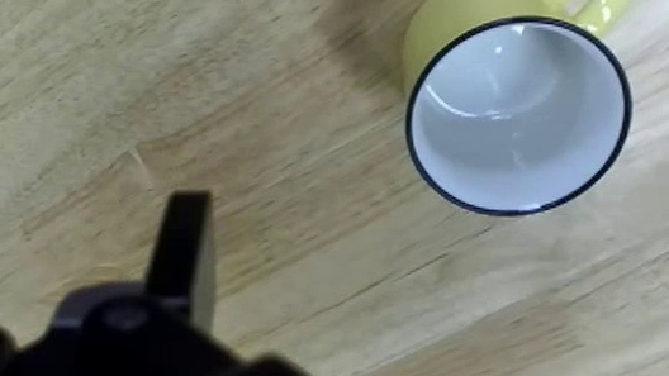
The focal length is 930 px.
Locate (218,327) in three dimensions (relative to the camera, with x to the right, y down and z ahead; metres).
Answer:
(-0.070, 0.083, 0.563)

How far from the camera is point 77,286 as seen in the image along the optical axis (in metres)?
0.557

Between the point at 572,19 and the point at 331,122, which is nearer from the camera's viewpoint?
the point at 572,19

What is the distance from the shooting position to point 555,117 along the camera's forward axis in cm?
46.3

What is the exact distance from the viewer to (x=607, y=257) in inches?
21.51

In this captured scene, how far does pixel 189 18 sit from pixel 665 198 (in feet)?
0.920

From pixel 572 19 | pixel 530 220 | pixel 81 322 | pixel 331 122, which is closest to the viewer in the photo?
pixel 81 322

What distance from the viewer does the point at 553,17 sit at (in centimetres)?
38.4

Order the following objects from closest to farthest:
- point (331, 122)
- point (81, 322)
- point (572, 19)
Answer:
point (81, 322) → point (572, 19) → point (331, 122)

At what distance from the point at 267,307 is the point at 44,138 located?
163mm

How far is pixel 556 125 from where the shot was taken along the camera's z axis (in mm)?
457

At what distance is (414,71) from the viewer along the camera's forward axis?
419mm

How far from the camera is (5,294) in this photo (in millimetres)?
546

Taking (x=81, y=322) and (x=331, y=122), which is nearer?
(x=81, y=322)

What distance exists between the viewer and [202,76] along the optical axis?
48.0 cm

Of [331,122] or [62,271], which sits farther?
[62,271]

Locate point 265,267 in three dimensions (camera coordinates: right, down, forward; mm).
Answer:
(-40, 46, 542)

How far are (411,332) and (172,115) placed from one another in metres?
0.198

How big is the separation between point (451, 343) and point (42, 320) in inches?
9.69

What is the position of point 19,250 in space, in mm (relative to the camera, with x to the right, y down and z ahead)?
(-181, 35, 531)

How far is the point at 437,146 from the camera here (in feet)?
1.447

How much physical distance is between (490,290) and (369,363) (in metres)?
0.089
